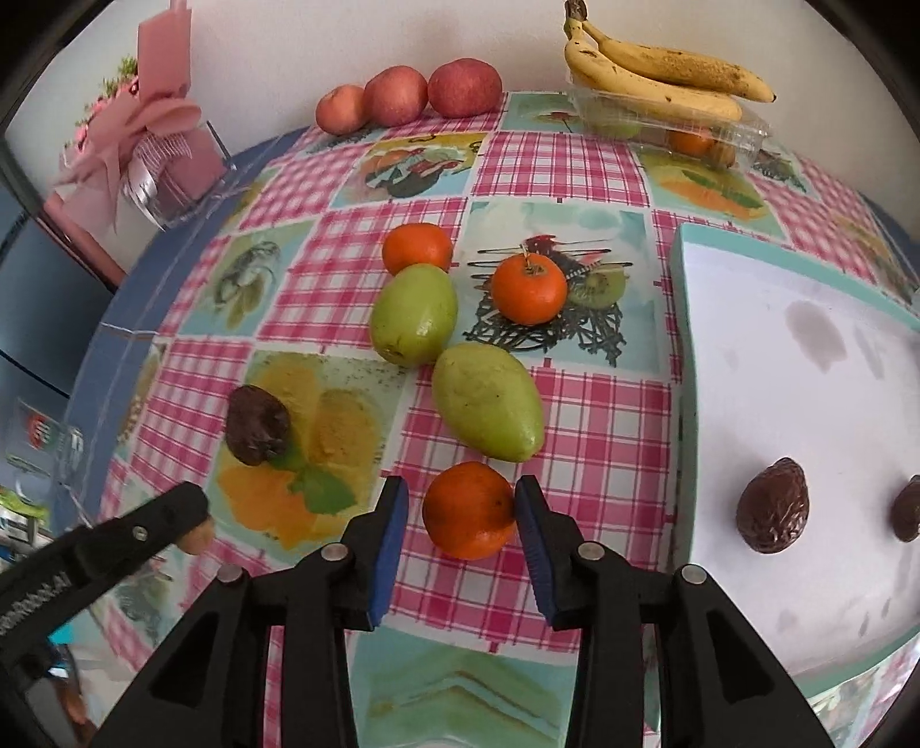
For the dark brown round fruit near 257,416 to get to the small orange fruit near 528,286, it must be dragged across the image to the right.
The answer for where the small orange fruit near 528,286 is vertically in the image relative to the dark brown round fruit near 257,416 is up.
